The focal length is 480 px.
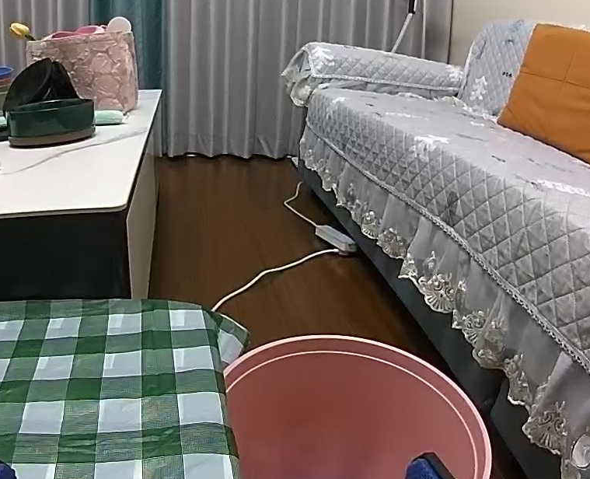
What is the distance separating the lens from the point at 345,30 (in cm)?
219.7

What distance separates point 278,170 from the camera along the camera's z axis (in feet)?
7.126

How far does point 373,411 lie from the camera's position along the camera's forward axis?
0.485m

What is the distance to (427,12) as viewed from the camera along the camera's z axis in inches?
84.91

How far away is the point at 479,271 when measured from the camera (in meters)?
0.728

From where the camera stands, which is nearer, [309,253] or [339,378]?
[339,378]

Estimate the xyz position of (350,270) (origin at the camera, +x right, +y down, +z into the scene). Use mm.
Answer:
(151, 81, 1280)

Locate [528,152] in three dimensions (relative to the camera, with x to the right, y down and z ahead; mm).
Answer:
(540, -220, 1002)

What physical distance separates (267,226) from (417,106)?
638 millimetres

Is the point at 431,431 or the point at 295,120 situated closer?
the point at 431,431

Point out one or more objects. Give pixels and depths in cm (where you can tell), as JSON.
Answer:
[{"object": "white cable", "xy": [302, 260]}, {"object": "pink bin", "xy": [469, 412], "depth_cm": 39.8}]

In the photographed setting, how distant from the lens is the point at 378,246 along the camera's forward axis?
1.152m

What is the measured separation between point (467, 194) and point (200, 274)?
68.3 cm

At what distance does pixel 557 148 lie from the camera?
117.9cm

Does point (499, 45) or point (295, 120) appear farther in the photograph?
point (295, 120)

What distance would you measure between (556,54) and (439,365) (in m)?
1.013

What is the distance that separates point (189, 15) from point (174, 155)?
69.8 centimetres

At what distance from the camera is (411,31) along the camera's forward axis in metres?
2.133
